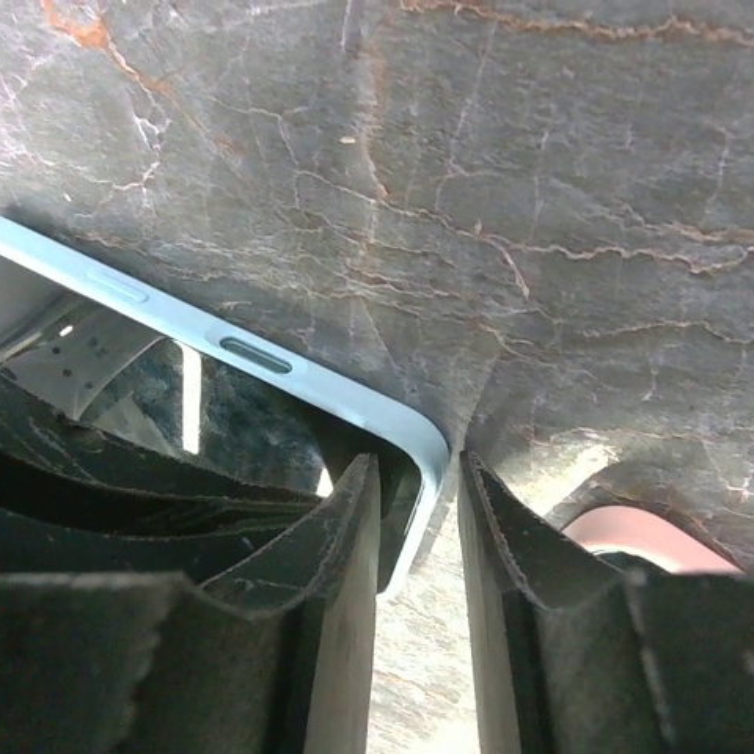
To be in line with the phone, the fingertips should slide 3 inches left.
